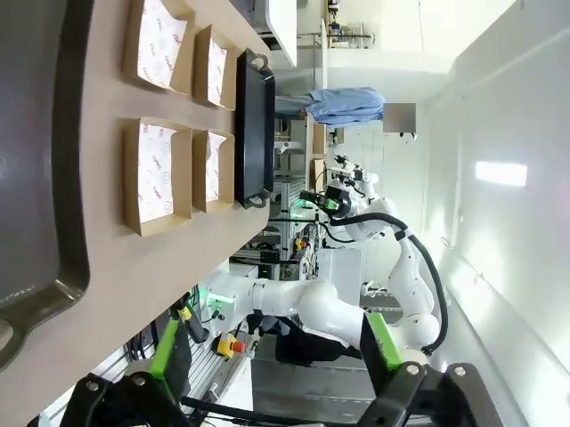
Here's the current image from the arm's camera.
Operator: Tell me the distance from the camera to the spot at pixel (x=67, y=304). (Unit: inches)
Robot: 9.4 inches
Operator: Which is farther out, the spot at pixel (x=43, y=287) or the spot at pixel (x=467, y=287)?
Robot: the spot at pixel (x=467, y=287)
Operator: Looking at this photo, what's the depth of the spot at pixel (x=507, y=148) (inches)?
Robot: 96.6 inches
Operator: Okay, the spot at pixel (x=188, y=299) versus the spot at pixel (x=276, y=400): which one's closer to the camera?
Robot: the spot at pixel (x=188, y=299)
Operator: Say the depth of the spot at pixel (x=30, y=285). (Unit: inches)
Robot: 8.7 inches
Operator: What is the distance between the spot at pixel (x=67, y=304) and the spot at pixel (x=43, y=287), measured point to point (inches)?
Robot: 1.2 inches
